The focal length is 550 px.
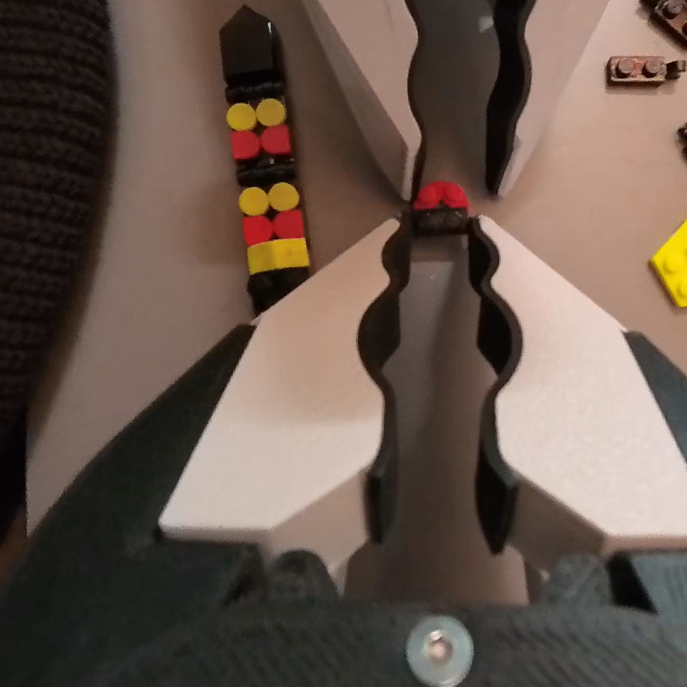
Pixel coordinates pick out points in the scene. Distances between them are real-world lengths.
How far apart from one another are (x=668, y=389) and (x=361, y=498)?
0.155ft

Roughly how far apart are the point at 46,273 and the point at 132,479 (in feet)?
0.320

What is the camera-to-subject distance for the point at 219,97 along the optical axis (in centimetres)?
16.5

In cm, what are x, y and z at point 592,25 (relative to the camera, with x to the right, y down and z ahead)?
(5.7, -7.2, 10.9)

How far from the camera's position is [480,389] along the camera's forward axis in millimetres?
157

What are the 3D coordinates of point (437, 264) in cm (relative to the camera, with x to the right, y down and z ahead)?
(2.8, -2.3, 15.7)

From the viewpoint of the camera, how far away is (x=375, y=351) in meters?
0.102

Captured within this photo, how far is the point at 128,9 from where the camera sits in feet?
0.551

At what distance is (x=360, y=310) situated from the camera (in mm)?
99

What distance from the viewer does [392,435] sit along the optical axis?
0.078 meters

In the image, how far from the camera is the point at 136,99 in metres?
0.168

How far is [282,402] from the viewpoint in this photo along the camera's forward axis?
0.085 m

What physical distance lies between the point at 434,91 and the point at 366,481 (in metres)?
0.126

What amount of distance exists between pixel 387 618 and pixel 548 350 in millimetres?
48

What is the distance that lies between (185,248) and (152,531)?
11.0cm

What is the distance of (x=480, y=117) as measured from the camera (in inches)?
6.04

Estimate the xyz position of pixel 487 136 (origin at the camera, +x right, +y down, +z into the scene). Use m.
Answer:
(0.039, -0.056, 0.138)
